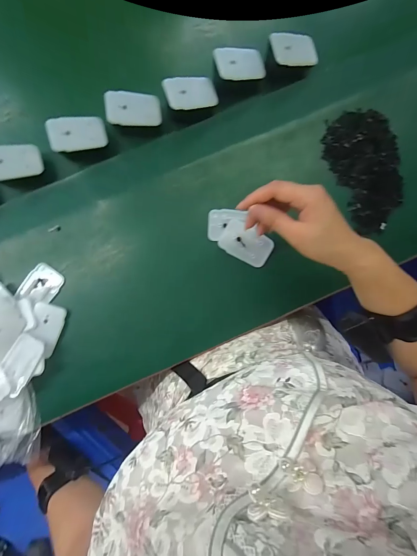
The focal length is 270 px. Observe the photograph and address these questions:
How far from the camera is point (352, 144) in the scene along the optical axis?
38.1cm

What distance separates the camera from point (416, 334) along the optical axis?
11.20 inches

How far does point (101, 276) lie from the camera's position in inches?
15.16

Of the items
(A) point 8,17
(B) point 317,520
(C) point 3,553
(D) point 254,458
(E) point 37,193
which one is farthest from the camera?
(C) point 3,553

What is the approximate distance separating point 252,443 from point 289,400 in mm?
41

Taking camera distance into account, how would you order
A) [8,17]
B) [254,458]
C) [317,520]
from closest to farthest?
[317,520] → [254,458] → [8,17]

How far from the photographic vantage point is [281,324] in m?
0.39

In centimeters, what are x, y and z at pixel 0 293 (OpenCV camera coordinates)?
(-26.9, 2.0, 35.5)

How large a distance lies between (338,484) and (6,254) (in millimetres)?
442

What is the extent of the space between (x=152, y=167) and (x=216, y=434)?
1.092 feet

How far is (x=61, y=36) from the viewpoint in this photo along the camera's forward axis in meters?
0.55

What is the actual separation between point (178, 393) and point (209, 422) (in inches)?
6.20

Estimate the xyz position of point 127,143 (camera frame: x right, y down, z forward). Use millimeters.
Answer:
(-118, -196, 401)

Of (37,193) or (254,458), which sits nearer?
(254,458)

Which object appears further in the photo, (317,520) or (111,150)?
(111,150)

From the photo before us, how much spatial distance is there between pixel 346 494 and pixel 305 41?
49.2 cm

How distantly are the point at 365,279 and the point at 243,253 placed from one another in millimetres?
153

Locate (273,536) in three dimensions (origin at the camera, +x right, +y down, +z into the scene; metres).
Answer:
(0.033, 0.131, 0.139)

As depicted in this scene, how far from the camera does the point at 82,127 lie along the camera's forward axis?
0.36 metres

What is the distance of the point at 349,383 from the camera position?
0.710ft

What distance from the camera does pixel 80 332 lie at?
15.02 inches

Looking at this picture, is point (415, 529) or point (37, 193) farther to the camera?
point (37, 193)

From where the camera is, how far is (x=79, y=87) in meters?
0.64
